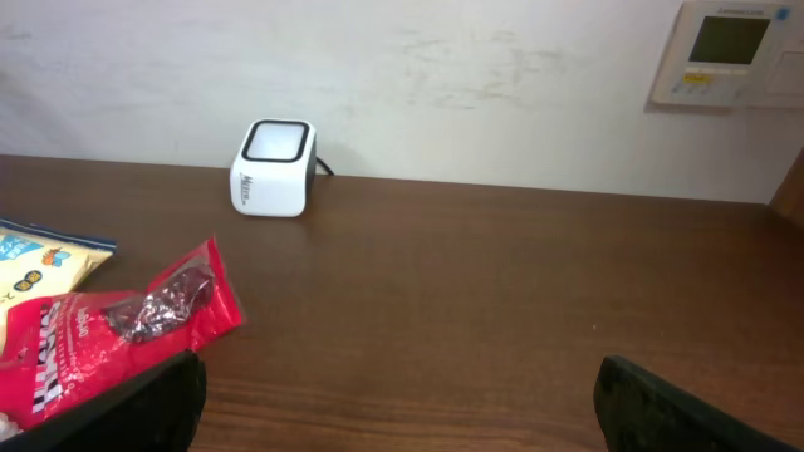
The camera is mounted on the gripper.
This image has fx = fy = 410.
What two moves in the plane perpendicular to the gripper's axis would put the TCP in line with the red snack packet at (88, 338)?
Left 209 mm, down 111 mm.
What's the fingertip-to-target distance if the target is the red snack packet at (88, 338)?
275 mm.
